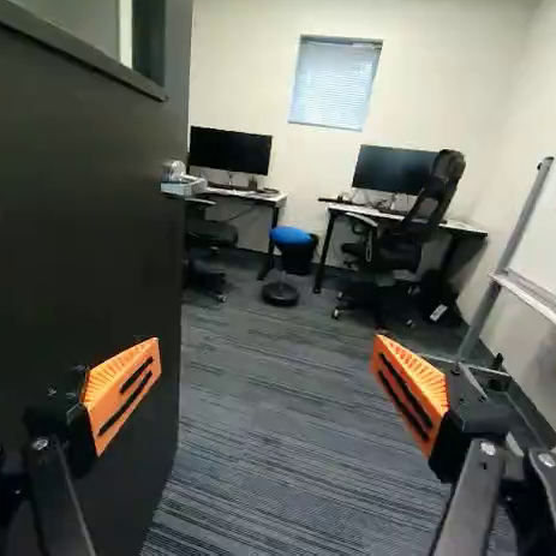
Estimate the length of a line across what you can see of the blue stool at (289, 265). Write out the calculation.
True span ≈ 61.3 cm
Edges: (284, 305), (295, 229)
Apparent span = √((295 − 284)² + (305 − 229)²) = 77 px
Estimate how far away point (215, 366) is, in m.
1.565
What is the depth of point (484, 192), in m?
2.400
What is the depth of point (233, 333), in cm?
188.6
